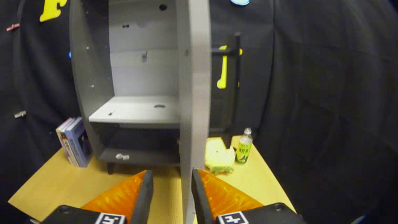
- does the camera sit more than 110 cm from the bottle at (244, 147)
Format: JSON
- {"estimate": false}
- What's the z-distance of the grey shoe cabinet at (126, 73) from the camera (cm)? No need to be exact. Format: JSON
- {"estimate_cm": 70}
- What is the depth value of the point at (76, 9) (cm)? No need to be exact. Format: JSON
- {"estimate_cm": 35}
